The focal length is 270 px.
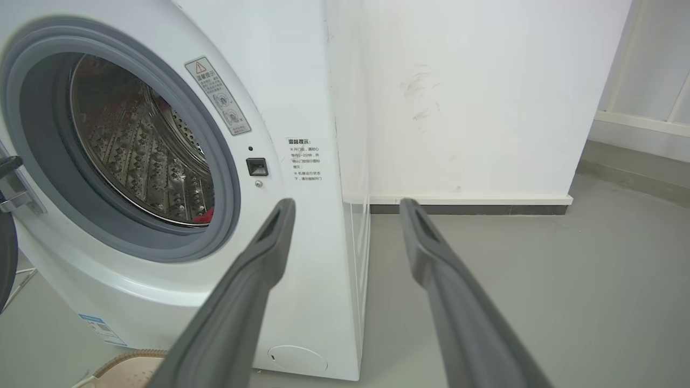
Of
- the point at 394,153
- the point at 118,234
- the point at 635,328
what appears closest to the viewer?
the point at 118,234

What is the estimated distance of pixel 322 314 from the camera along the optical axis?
0.410 meters

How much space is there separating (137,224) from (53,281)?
229mm

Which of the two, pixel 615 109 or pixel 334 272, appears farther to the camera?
pixel 615 109

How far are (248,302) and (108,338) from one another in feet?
2.600

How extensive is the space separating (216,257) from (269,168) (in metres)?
0.197

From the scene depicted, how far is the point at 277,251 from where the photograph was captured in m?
0.087

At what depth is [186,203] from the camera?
69.7cm

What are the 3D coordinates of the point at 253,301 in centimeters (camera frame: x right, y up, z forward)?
(-2.5, -3.0, 7.2)

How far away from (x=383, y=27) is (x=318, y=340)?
0.774 meters

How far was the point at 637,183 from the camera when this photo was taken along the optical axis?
98.9 centimetres

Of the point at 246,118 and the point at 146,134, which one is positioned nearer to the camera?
the point at 246,118

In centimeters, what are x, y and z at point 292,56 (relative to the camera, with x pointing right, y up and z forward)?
(-4.3, 11.6, 22.7)

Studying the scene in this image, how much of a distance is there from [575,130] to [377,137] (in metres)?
0.589

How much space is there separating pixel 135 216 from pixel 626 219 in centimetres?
139.5

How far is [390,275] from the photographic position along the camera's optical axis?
76.5 centimetres

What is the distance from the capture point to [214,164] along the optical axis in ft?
1.017

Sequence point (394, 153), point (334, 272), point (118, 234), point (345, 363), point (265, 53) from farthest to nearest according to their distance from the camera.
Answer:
point (394, 153) > point (345, 363) > point (118, 234) > point (334, 272) > point (265, 53)

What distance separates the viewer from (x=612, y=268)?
698mm

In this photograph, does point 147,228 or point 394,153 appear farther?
point 394,153

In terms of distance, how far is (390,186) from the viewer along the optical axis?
965mm

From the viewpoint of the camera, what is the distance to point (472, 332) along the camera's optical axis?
2.43 inches

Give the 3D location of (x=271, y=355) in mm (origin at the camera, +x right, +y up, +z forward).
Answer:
(-137, -316, 504)
